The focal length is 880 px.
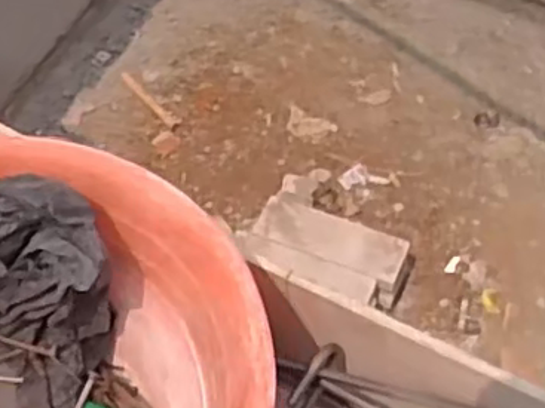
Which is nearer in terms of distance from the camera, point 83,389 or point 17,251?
point 17,251

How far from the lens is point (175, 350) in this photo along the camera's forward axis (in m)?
0.509

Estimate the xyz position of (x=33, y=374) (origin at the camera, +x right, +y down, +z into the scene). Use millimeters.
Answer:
(-143, 103, 519)

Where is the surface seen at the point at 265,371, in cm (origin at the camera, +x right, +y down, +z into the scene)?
(-0.4, 8.1, 42.6)

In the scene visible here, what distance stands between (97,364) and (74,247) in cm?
11.3

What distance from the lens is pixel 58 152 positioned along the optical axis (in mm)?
491

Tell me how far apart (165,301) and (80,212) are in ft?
0.258

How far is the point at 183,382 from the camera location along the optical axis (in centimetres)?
50.7

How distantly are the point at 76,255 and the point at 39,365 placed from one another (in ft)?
0.324

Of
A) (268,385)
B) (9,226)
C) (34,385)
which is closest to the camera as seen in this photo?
(268,385)

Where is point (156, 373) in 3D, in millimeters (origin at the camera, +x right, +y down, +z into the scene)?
(-70, 103, 532)

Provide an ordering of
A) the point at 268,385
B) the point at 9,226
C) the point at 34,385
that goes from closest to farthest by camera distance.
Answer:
the point at 268,385 < the point at 9,226 < the point at 34,385

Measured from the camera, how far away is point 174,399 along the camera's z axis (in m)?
0.517

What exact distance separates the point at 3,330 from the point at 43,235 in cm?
9.2

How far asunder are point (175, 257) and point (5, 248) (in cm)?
9.4

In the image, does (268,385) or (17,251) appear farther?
(17,251)

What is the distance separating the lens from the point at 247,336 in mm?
440

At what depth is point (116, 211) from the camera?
0.499 metres

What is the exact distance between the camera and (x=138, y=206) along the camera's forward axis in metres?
0.489

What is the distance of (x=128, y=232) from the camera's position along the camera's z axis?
503mm

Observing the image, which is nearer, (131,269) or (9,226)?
(9,226)

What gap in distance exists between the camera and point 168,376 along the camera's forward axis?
1.706ft

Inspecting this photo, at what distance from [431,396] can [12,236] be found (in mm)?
261
